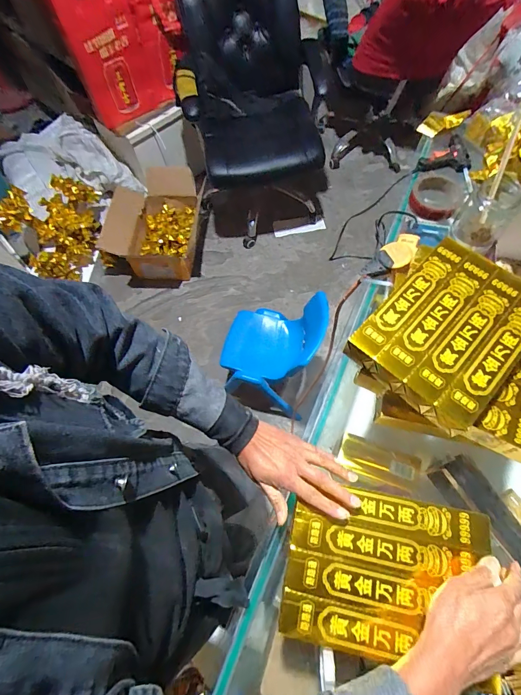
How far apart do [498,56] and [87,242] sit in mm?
1956

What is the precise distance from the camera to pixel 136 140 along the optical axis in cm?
156.6

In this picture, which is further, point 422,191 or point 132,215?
point 132,215

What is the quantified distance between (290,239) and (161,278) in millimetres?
669

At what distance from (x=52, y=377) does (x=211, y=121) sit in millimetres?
1666

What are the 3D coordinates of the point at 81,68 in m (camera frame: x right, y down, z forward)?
(-0.853, -1.327, 1.641)

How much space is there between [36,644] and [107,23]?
1.56m

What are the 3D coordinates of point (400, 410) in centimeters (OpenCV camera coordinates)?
(20.3, 9.2, 50.2)

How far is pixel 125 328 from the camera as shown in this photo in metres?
0.39

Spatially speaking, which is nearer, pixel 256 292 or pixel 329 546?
pixel 329 546

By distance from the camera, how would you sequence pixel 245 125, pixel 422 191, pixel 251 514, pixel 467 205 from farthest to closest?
pixel 245 125 → pixel 251 514 → pixel 422 191 → pixel 467 205

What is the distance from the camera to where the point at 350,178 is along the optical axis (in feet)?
6.09

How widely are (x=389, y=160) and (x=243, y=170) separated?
80.0 centimetres

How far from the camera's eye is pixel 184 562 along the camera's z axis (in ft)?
1.25

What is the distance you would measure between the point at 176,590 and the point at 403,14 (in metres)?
1.60

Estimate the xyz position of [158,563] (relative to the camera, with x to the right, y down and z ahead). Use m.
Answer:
(-0.100, 0.212, 0.339)

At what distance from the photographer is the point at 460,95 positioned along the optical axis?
1.71 metres

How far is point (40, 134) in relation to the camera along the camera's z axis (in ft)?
5.83

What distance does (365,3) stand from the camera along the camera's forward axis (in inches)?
61.46

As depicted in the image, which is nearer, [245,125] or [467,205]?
[467,205]

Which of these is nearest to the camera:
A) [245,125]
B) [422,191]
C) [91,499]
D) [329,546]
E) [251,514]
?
[91,499]

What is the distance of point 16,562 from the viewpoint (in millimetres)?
199

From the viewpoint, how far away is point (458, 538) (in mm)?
412
